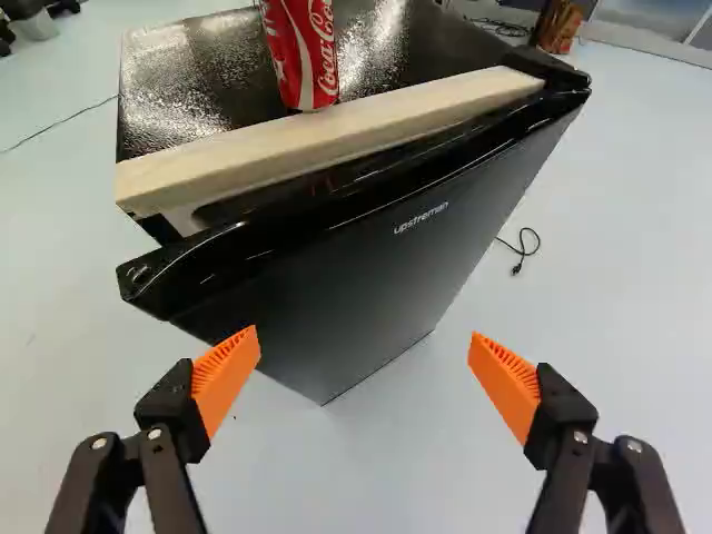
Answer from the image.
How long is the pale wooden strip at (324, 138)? 42.9 centimeters.
